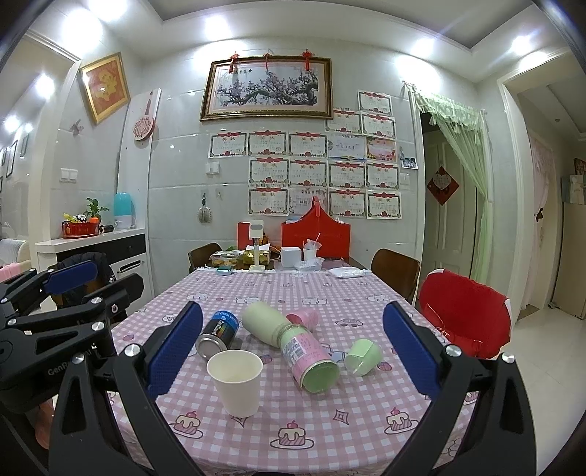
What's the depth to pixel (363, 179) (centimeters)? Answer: About 150.2 cm
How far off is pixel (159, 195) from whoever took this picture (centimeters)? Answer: About 149.9 cm
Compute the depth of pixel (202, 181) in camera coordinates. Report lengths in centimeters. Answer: About 149.4 cm
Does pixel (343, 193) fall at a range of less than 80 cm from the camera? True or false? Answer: False
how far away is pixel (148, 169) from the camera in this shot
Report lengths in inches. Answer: About 57.5 in
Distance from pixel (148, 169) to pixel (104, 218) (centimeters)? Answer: About 52.1 cm
